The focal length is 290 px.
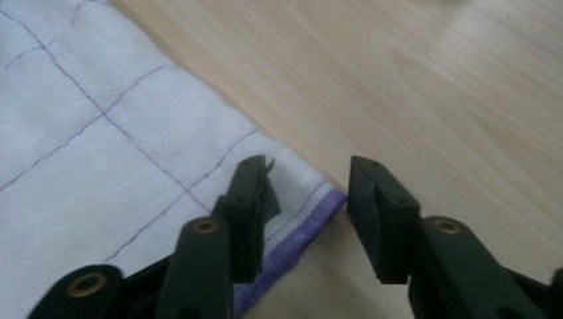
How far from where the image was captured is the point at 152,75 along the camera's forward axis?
11.8 centimetres

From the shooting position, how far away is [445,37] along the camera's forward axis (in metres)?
0.14

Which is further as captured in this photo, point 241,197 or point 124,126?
point 124,126

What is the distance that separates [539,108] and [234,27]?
0.15 m

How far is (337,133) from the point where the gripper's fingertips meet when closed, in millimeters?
27

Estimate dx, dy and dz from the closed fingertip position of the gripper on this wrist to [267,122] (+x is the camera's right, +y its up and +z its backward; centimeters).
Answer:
(-1.4, 2.1, -0.4)

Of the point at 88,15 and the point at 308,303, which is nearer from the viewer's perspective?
the point at 308,303

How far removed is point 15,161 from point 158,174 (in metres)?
0.05

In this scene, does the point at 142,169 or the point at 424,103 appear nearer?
the point at 142,169

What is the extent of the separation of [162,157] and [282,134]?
47mm

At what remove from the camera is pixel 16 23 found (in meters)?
0.13

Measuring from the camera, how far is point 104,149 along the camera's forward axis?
10.7cm

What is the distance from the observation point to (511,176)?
0.388 ft

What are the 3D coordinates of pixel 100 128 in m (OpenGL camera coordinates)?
(-0.069, 0.012, -0.110)

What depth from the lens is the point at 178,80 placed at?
0.384ft

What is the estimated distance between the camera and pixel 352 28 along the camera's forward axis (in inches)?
5.69

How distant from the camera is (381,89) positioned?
0.434ft

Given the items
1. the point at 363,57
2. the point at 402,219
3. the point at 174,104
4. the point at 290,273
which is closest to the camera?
the point at 402,219

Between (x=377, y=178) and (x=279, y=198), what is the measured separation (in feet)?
0.11

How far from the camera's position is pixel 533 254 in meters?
0.11

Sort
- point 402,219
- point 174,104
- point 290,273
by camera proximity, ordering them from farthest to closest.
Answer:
point 174,104 > point 290,273 > point 402,219

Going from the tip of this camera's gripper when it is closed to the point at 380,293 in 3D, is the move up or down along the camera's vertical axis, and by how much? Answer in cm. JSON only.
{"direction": "down", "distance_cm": 4.3}

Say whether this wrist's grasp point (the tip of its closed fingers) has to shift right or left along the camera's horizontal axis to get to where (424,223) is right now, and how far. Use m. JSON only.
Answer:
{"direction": "right", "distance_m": 0.025}

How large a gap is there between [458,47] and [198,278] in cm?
15.6

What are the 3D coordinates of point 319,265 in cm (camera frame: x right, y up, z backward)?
(1.4, -3.9, -10.7)

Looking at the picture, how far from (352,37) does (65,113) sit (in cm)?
13.0

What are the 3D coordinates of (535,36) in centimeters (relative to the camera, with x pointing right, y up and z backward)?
(12.8, 6.2, -14.4)
